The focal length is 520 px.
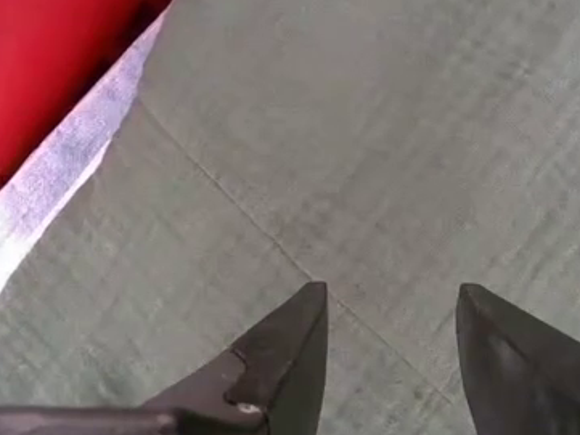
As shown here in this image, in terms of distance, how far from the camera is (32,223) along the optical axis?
0.201 metres

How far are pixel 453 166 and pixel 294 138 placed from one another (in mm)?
44

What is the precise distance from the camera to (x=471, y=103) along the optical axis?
0.443ft

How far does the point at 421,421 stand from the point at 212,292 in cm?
6.7

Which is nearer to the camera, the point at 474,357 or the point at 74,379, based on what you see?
the point at 474,357

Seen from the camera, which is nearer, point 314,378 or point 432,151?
point 314,378

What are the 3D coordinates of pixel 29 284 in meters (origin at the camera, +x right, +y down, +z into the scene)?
(-0.078, 0.020, 0.161)

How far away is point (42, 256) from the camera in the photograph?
0.529ft

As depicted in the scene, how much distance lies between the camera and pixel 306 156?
146mm

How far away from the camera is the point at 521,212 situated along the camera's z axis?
5.11 inches

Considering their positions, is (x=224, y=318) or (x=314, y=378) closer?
(x=314, y=378)

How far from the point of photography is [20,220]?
0.663 ft

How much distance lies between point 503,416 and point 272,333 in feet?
0.124

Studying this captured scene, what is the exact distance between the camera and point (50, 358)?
159 millimetres

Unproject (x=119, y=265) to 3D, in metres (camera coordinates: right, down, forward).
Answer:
(-0.049, 0.014, 0.156)

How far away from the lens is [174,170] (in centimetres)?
15.4

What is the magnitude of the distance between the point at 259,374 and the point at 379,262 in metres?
0.077

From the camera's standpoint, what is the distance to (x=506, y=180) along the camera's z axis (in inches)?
5.16

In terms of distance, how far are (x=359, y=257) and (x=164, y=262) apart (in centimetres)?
5.6

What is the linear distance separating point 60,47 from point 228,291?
116mm

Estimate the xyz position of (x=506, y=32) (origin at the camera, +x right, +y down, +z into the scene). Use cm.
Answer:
(5.8, -4.9, 13.4)
